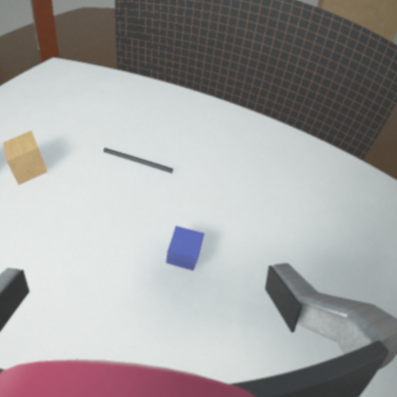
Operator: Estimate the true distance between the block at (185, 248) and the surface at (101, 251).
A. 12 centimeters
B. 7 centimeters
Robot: B. 7 centimeters
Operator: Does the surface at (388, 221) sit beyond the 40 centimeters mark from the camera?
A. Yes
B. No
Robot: B. No
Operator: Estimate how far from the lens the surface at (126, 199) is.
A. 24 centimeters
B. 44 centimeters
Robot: A. 24 centimeters
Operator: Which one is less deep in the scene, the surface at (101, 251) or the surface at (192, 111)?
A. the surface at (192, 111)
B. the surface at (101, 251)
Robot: B. the surface at (101, 251)
